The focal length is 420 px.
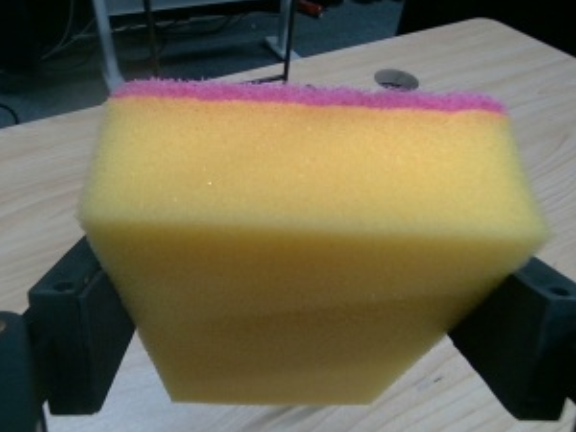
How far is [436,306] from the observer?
0.240 ft

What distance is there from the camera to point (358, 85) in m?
0.458

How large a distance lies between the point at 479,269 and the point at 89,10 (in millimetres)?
1991

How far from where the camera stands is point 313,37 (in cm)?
203.0

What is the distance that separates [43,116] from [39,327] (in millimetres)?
1598

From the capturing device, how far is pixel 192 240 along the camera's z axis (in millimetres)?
53

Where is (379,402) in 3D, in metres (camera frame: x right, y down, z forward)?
(0.049, 0.102, 0.232)

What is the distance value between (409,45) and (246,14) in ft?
5.867

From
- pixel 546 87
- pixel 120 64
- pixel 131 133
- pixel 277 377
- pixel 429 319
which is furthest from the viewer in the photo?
pixel 120 64

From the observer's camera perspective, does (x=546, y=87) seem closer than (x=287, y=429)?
No

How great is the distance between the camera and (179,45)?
72.47 inches

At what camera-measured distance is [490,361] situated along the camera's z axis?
8.1 centimetres

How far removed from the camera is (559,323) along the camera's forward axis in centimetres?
6.9

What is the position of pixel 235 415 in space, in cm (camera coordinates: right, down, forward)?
(-2.8, 10.6, 21.7)

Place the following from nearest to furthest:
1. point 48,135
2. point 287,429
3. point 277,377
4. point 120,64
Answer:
point 277,377, point 287,429, point 48,135, point 120,64

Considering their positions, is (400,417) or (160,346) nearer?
(160,346)

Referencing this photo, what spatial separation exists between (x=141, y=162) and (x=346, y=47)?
2.122m

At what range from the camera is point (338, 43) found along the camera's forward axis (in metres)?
2.013

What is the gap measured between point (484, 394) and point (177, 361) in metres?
0.213

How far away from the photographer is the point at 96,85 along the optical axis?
1544 mm

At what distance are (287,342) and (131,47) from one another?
1999mm

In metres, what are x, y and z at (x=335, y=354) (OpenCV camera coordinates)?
(0.010, 0.029, 0.089)

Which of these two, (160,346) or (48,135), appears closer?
(160,346)
